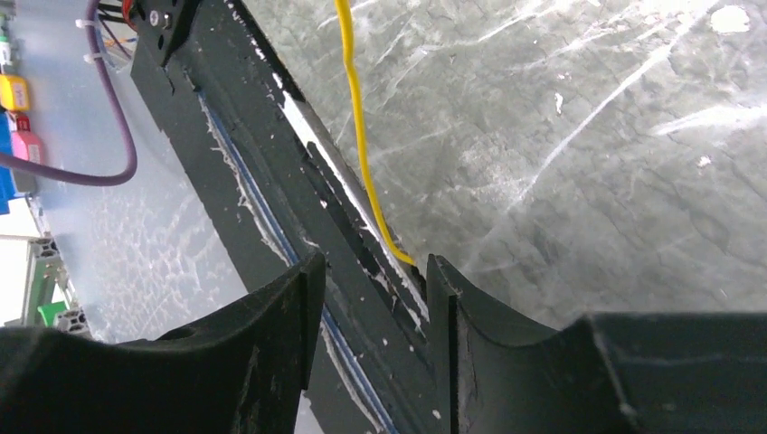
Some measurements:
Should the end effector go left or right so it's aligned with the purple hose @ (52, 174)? left
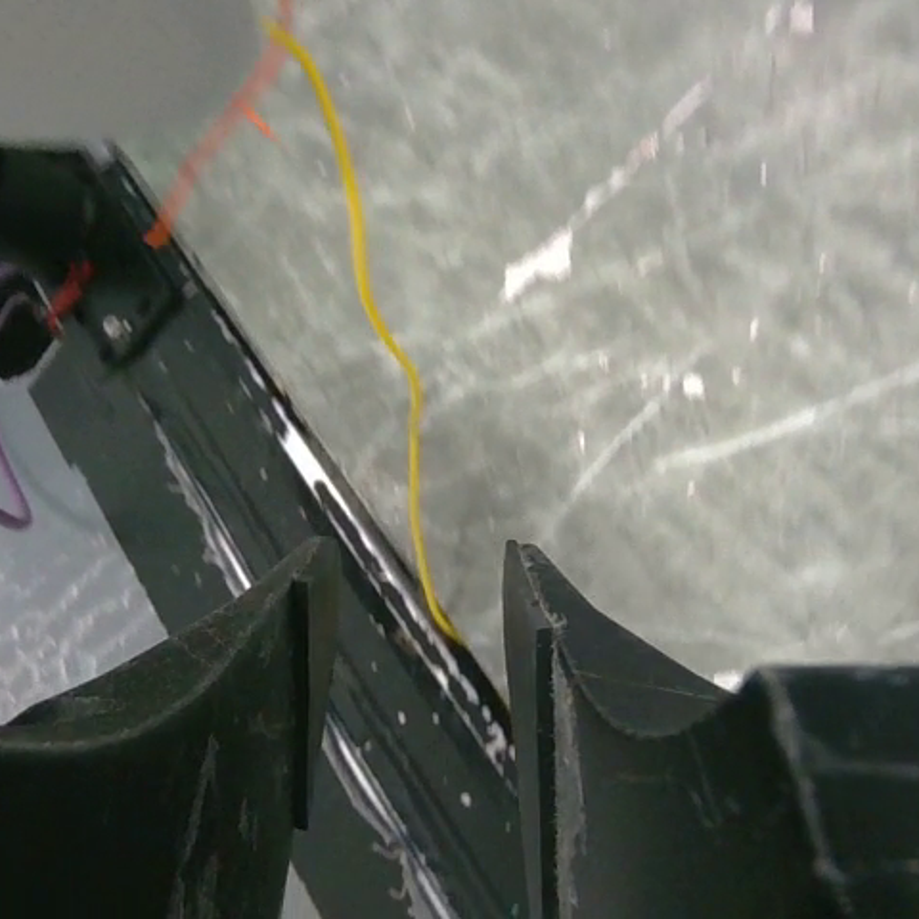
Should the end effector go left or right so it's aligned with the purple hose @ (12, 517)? left
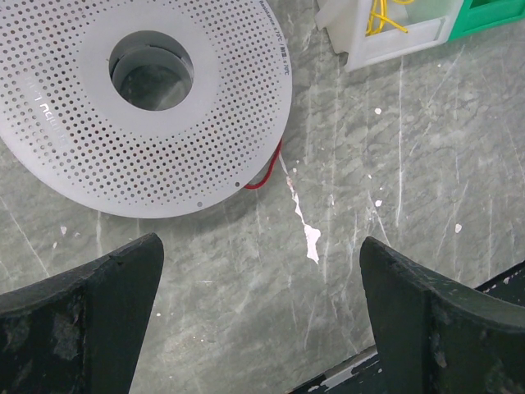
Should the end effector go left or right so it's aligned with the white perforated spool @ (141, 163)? left
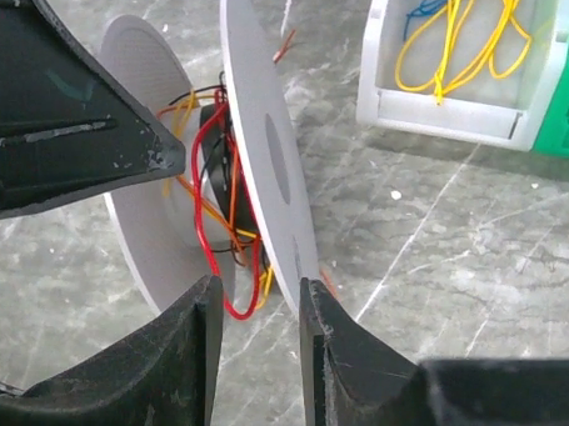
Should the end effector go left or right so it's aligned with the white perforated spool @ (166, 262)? left
